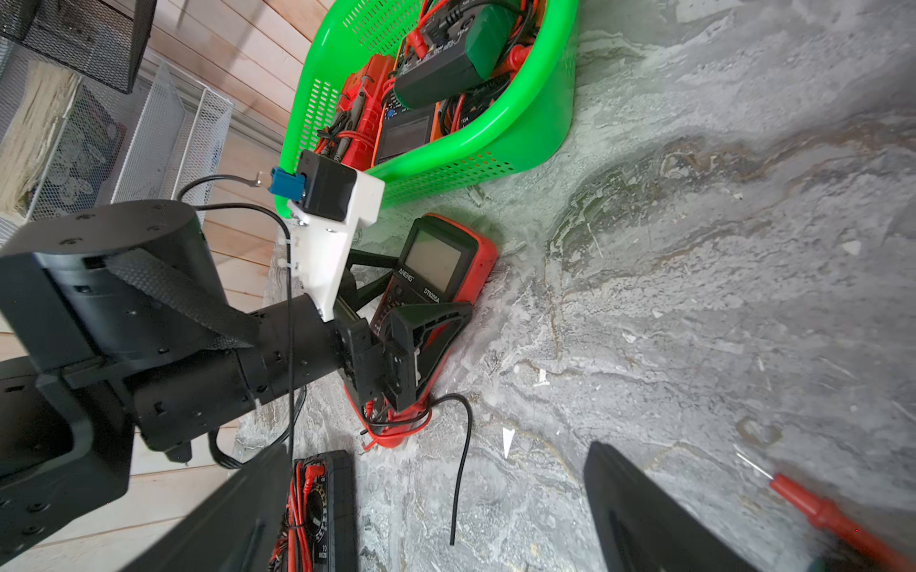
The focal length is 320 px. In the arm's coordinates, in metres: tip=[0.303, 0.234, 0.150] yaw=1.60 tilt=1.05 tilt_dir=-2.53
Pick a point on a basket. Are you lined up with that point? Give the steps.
Basket: pixel (446, 159)
Going straight down, the gripper lands at: (604, 436)
Offset right in the picture ≈ -0.037 m
Offset up in the picture ≈ 0.149 m
Picture right, in the arm's axes = (cos(yaw), sin(yaw)) = (cos(1.60), sin(1.60)) = (-0.029, 1.000)
Picture up, in the arm's axes = (-sin(yaw), cos(yaw)) = (-1.000, -0.029)
Move = offset right · picture right + offset up · picture up = -0.037 · (-0.029, 1.000) + 0.149 · (-1.000, -0.029) = (-0.148, -0.041) m
New position = tip + move = (0.303, 0.234) + (-0.148, -0.041) = (0.155, 0.193) m
Length of the move = √((-0.148)² + (-0.041)²) = 0.154 m
Lined up (within 0.02 m)? 0.154 ≥ 0.02, so no
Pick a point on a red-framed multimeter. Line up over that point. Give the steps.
Red-framed multimeter: pixel (446, 260)
Going straight down, the gripper lands at: (604, 436)
Offset right in the picture ≈ -0.087 m
Offset up in the picture ≈ 0.118 m
Picture right, in the arm's axes = (cos(yaw), sin(yaw)) = (cos(1.60), sin(1.60)) = (-0.029, 1.000)
Picture up, in the arm's axes = (-sin(yaw), cos(yaw)) = (-1.000, -0.029)
Move = offset right · picture right + offset up · picture up = -0.087 · (-0.029, 1.000) + 0.118 · (-1.000, -0.029) = (-0.115, -0.090) m
New position = tip + move = (0.303, 0.234) + (-0.115, -0.090) = (0.188, 0.144) m
Length of the move = √((-0.115)² + (-0.090)²) = 0.146 m
Lined up before the move (within 0.02 m)? 0.146 ≥ 0.02, so no
